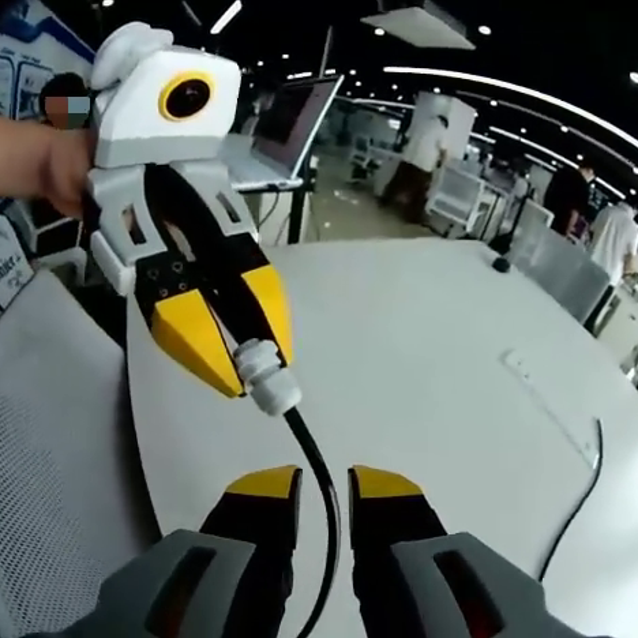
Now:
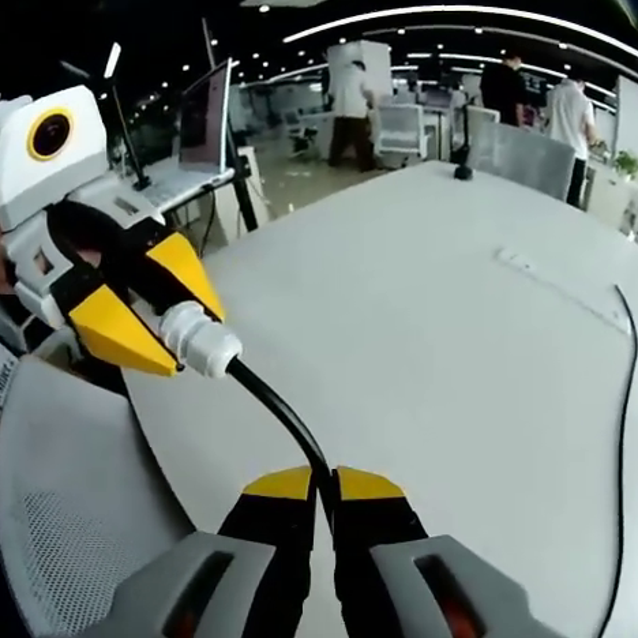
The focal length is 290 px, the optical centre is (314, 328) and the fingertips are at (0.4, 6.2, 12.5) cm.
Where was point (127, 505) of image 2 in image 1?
[91, 456]
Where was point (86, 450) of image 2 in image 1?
[69, 387]
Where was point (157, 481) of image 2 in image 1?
[125, 446]
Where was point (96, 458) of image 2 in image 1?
[75, 399]
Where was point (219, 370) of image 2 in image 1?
[278, 413]
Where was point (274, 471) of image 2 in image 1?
[258, 470]
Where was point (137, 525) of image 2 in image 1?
[94, 480]
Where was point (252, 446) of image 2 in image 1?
[234, 445]
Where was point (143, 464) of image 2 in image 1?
[117, 422]
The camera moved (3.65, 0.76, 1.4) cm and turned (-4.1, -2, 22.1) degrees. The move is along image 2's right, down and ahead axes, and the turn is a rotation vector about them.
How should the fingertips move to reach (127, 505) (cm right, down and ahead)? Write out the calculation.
In image 1: (91, 456)
Lens distortion: too large to triangulate
Depth by eye ≈ 20.3 cm
Right of the camera ≈ -18.6 cm
Down from the camera ≈ 17.6 cm
From the fingertips = (right, down, depth) − fingertips = (-18.6, 17.6, 20.3) − (0.4, 6.2, 12.5) = (-19.0, 11.4, 7.8) cm
Between the fingers? no
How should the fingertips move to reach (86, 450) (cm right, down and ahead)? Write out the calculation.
In image 1: (69, 387)
Lens distortion: too large to triangulate
Depth by eye ≈ 21.2 cm
Right of the camera ≈ -23.8 cm
Down from the camera ≈ 12.8 cm
From the fingertips = (right, down, depth) − fingertips = (-23.8, 12.8, 21.2) − (0.4, 6.2, 12.5) = (-24.2, 6.6, 8.7) cm
Between the fingers? no
